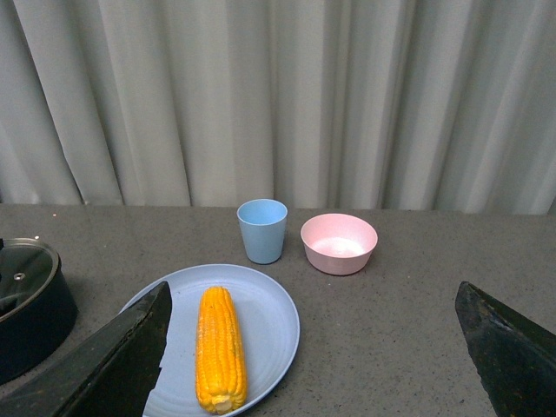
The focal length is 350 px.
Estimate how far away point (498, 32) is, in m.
0.563
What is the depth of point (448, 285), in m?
0.509
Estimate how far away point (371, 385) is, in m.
0.374
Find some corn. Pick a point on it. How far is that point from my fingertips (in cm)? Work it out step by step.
Where the fingertips would meet: pixel (305, 290), depth ~ 10.0 cm
Corn: pixel (221, 373), depth ~ 33.3 cm
Ahead = object depth - fingertip depth = 33.3 - 10.0 = 23.3 cm
Right of the fingertips ~ -6.3 cm
Down from the fingertips ~ 13.3 cm
Total distance = sqrt(ahead**2 + right**2 + down**2) = sqrt(23.3**2 + (-6.3)**2 + 13.3**2) = 27.6 cm
